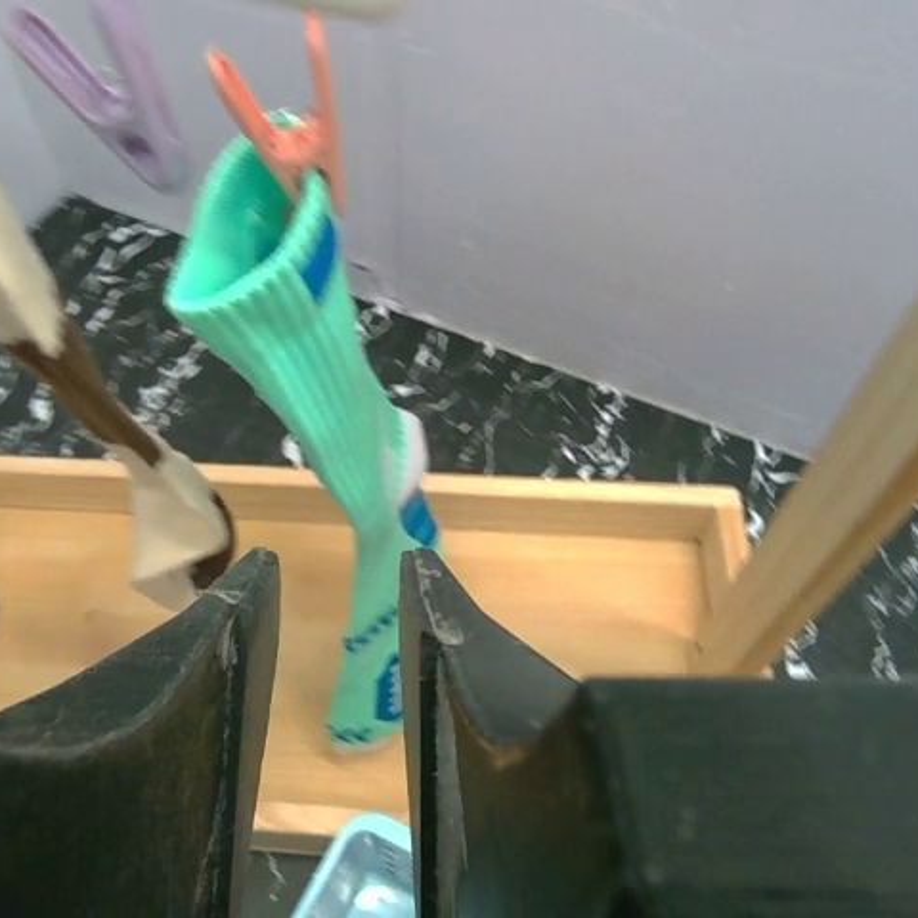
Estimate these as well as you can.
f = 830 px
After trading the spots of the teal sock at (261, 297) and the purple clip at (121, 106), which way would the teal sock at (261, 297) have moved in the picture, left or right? left
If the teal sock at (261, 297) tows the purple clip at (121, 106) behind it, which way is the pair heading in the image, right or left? right
